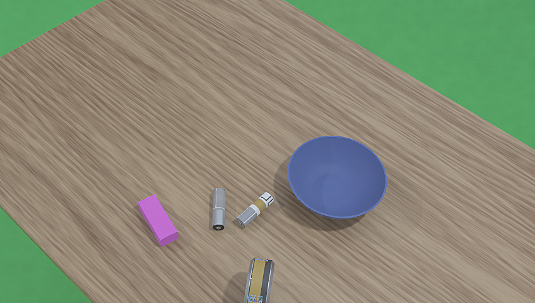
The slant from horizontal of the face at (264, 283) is 13°.
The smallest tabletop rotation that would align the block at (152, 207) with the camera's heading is 37°.
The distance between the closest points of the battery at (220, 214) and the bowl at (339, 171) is 10.9 centimetres.
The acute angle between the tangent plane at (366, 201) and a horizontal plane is 47°.
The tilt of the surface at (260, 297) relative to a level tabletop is 40°.
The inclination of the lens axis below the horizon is 53°.
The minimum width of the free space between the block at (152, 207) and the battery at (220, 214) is 5.5 centimetres.
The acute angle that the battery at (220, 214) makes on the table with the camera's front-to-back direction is 6°.
